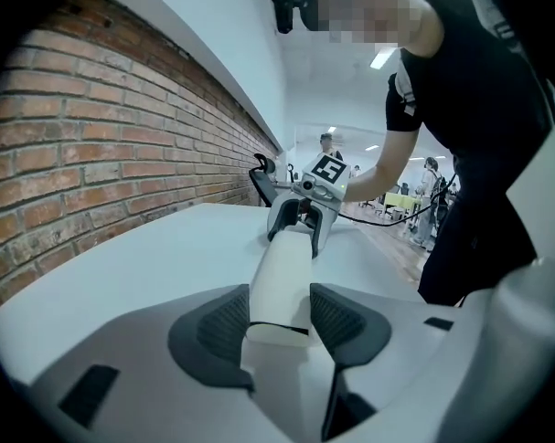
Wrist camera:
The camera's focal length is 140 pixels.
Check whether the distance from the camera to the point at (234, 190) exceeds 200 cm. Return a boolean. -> false
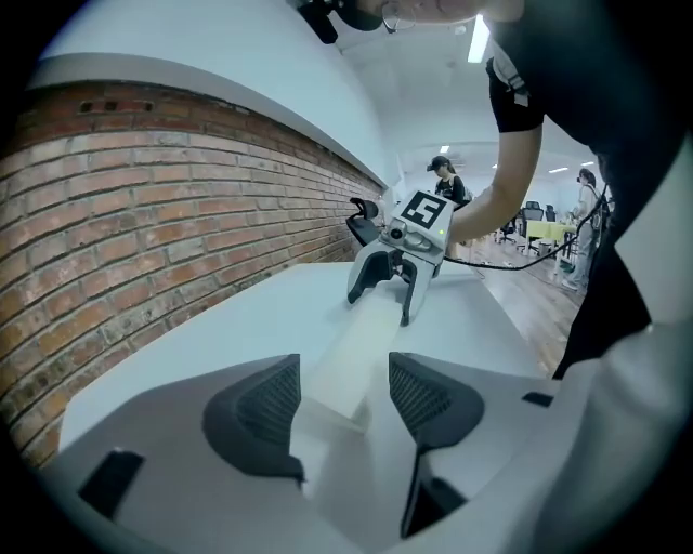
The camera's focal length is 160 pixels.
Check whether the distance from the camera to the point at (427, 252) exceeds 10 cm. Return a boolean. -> true
